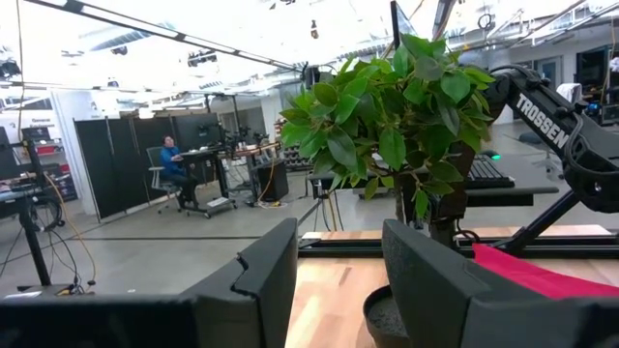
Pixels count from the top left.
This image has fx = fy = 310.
Prompt: If you had to nudge the potted leafy plant @ (x=398, y=107) out of the gripper's reach, which direction, left or right, in the camera frame would you nudge it?
Response: right

Prompt: Swiping the potted leafy plant @ (x=398, y=107) toward the gripper: right or left, from the camera's view?
Response: left

